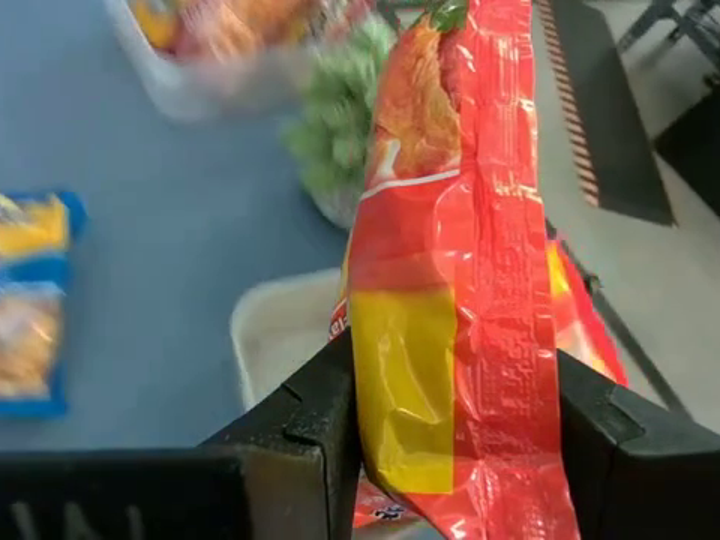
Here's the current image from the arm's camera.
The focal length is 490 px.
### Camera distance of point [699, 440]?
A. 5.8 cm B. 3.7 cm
A

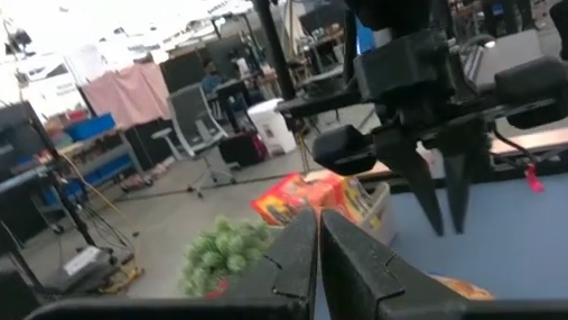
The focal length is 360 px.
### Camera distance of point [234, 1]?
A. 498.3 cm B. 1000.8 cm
A

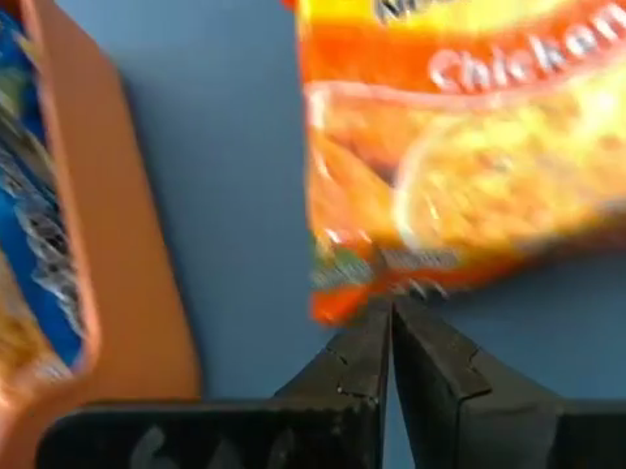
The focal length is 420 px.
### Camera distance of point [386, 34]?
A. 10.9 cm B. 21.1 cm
A

